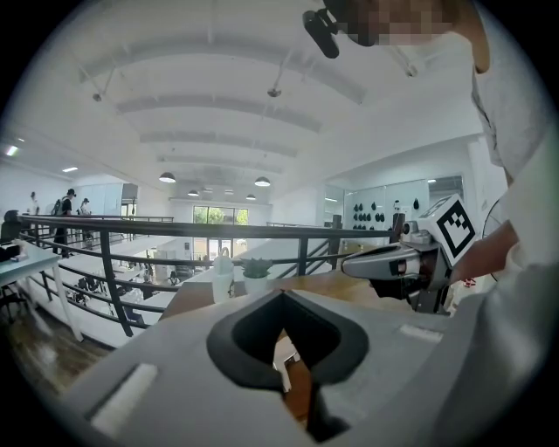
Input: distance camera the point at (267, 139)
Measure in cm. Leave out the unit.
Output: 359.9
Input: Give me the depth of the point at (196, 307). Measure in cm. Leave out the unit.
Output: 37.6
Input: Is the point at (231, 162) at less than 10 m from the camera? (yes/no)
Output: yes
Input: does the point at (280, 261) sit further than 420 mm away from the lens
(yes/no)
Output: yes
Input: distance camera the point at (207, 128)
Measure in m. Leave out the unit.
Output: 2.968
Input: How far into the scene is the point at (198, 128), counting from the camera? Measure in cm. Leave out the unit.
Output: 288.6
